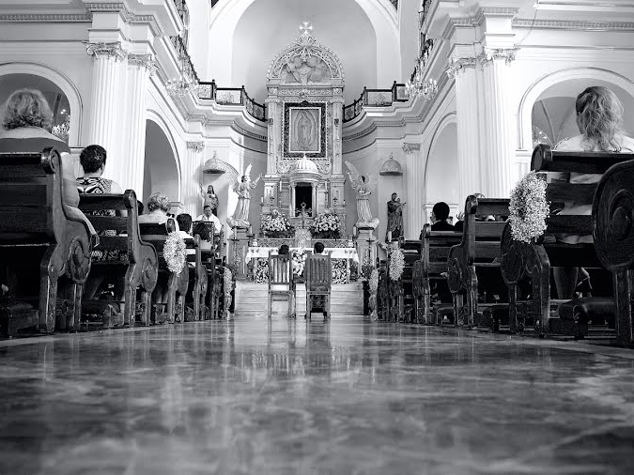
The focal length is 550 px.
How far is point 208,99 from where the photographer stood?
48.3ft

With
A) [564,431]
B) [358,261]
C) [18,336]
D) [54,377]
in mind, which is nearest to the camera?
[564,431]

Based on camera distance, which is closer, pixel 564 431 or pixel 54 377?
pixel 564 431

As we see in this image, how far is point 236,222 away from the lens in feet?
48.7

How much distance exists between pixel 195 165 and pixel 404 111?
5807mm

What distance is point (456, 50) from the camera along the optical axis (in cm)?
931

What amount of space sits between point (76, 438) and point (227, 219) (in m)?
14.5

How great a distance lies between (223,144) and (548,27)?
29.5 ft

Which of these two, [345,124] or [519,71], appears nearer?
[519,71]

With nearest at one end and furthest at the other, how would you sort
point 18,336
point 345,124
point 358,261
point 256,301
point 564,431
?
1. point 564,431
2. point 18,336
3. point 256,301
4. point 358,261
5. point 345,124

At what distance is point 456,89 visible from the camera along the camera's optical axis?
9551 millimetres

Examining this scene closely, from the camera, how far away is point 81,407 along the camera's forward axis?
0.72 meters

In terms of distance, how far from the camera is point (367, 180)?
15869mm

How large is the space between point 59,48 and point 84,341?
8.40 metres

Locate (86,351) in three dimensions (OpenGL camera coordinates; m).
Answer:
(-0.68, -0.34, -1.63)

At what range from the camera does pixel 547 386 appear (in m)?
0.96

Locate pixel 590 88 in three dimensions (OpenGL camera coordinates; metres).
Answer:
(1.48, 0.81, -3.02)

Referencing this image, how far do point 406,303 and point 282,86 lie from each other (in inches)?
463

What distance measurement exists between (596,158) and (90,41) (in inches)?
325

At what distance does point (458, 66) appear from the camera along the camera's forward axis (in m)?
9.40

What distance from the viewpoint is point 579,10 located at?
9095mm

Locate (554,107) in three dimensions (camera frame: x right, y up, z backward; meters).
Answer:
(5.44, 2.98, -12.76)
